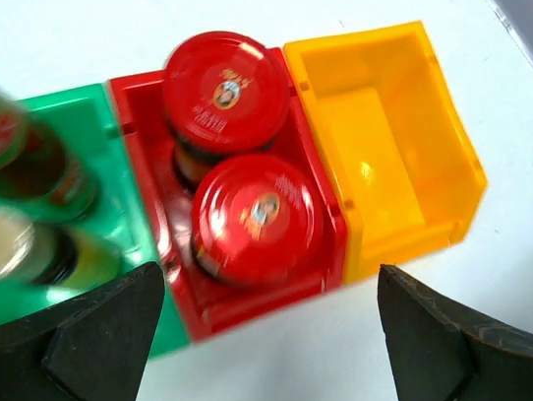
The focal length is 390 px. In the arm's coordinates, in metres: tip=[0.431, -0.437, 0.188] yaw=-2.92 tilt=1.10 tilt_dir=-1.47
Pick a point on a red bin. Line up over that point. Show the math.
Red bin: pixel (212, 314)
Going straight down, the gripper lands at: (254, 278)
Offset right in the image ≈ -0.013 m
Offset up in the image ≈ -0.019 m
Image right, in the arm's axes = (cos(yaw), sin(yaw)) = (cos(-2.92), sin(-2.92)) = (-0.976, -0.220)
Image up, in the arm's axes = (-sin(yaw), cos(yaw)) = (0.220, -0.976)
Move = offset right × image right + offset up × image up = -0.013 × (-0.976, -0.220) + (-0.019) × (0.220, -0.976) = (0.009, 0.021) m
New position = tip + move = (0.431, -0.437) + (0.009, 0.021) = (0.440, -0.416) m
Distance to move = √(0.009² + 0.021²) = 0.023 m
Lined up before the move (within 0.02 m)? 0.023 ≥ 0.02, so no
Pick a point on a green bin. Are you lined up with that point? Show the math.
Green bin: pixel (124, 199)
Going straight down, the gripper lands at: (254, 278)
Offset right in the image ≈ -0.072 m
Offset up in the image ≈ 0.050 m
Image right, in the arm's axes = (cos(yaw), sin(yaw)) = (cos(-2.92), sin(-2.92)) = (-0.976, -0.220)
Image up, in the arm's axes = (-sin(yaw), cos(yaw)) = (0.220, -0.976)
Move = offset right × image right + offset up × image up = -0.072 × (-0.976, -0.220) + 0.050 × (0.220, -0.976) = (0.081, -0.033) m
New position = tip + move = (0.431, -0.437) + (0.081, -0.033) = (0.512, -0.470) m
Distance to move = √(0.081² + (-0.033)²) = 0.087 m
Lined up (within 0.02 m)? 0.087 ≥ 0.02, so no
